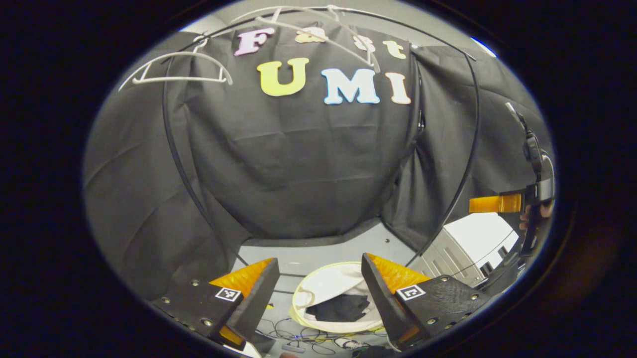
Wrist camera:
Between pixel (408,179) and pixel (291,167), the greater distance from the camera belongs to pixel (408,179).
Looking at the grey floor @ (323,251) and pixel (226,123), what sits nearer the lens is pixel (226,123).
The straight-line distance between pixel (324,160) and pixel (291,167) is 8.4 inches.
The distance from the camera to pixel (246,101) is 30.3 inches.
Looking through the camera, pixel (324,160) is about 39.2 inches away.
